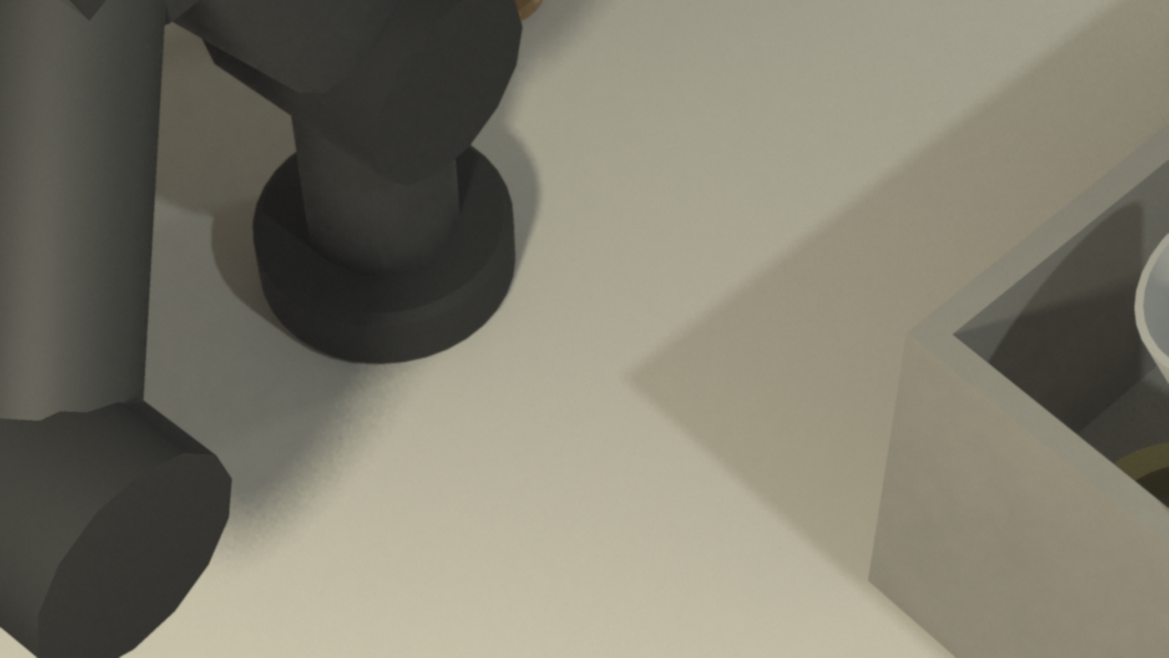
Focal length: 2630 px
[INFO] depth of the spot at (752, 499) (metres): 1.09
[INFO] the spot at (1083, 399) observed depth (metres): 1.08
[INFO] the spot at (311, 179) distance from viewpoint (metres): 1.08
[INFO] distance between the spot at (502, 249) and the spot at (1083, 399) (metres): 0.25
[INFO] direct distance the spot at (250, 570)–the spot at (752, 499) (metres): 0.21
[INFO] the spot at (1087, 356) depth estimate (metres): 1.05
[INFO] the spot at (502, 249) range from camera (metres): 1.12
